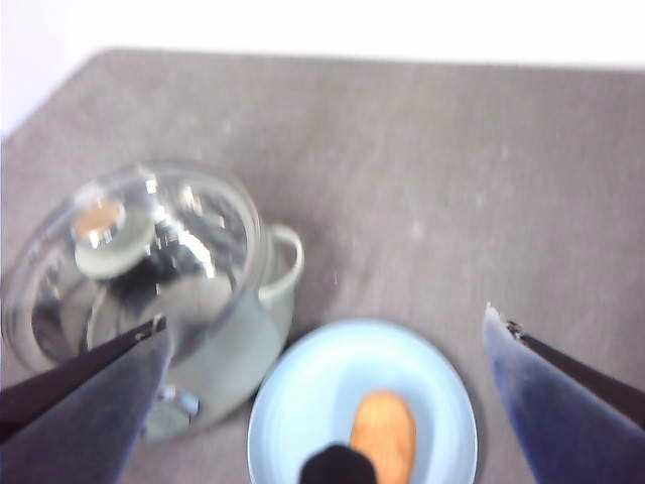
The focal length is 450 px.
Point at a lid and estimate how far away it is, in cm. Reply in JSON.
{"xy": [153, 234], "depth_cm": 38.7}
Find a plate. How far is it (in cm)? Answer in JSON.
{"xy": [307, 400], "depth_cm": 44.1}
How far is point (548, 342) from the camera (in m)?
0.44
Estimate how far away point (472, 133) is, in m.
0.62
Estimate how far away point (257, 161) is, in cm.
67.1
